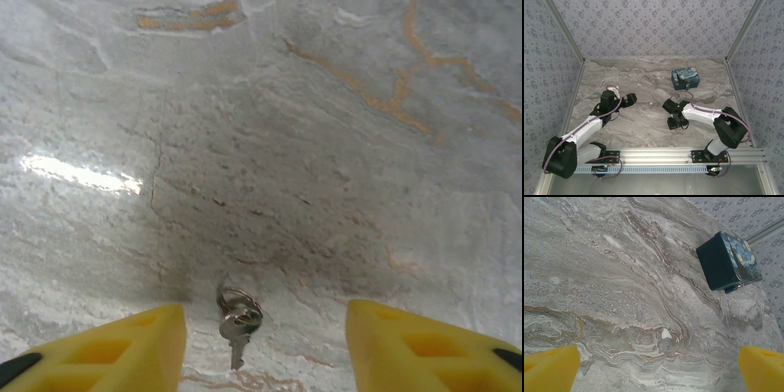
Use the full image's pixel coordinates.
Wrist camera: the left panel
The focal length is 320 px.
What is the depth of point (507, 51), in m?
0.07
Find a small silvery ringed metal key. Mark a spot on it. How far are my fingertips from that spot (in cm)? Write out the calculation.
Where the fingertips would meet: at (266, 316), depth: about 9.4 cm
Small silvery ringed metal key: at (237, 326), depth: about 10.6 cm
Ahead = object depth - fingertip depth = 10.6 - 9.4 = 1.2 cm
Right of the fingertips: about -0.9 cm
Down from the fingertips: about 0.8 cm
Distance = sqrt(ahead^2 + right^2 + down^2) = sqrt(1.2^2 + (-0.9)^2 + 0.8^2) = 1.7 cm
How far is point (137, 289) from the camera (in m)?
0.10
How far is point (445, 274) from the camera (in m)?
0.10
